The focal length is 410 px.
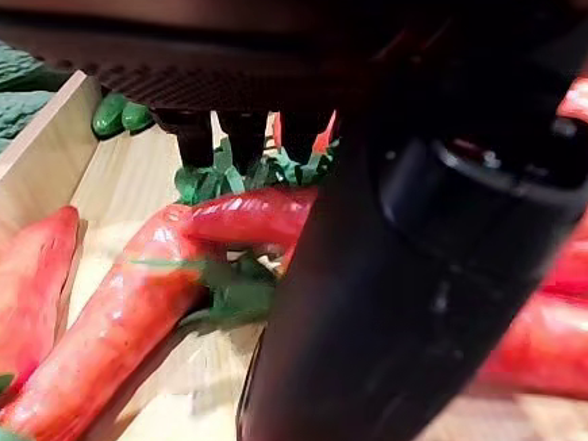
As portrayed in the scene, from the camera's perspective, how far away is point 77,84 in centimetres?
34.3

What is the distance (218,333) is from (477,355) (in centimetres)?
12.7

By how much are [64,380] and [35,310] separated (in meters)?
0.042

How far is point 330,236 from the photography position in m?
0.062

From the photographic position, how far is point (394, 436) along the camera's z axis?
0.233ft

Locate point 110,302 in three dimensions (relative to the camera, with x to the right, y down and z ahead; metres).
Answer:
(-0.069, 0.031, 0.152)

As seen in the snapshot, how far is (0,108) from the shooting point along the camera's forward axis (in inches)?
12.59

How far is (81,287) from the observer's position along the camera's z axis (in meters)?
0.201

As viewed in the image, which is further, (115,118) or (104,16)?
(115,118)

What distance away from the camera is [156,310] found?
0.511ft

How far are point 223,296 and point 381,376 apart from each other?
0.110 metres

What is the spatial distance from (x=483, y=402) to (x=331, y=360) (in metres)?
0.089

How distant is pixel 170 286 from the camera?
0.516 feet

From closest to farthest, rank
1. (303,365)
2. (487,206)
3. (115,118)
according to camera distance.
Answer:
(487,206)
(303,365)
(115,118)

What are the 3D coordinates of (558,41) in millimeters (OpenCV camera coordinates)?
(31, -21, 50)

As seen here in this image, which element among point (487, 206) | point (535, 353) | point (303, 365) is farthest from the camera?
point (535, 353)

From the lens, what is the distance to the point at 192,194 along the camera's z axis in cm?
18.2

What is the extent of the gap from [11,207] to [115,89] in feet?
0.595

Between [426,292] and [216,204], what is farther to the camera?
[216,204]

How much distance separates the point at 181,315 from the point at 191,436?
0.159ft

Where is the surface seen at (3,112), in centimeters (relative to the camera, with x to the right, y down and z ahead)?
(-23.4, -8.6, 31.8)

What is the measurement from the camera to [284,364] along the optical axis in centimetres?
7.5

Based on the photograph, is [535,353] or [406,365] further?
[535,353]
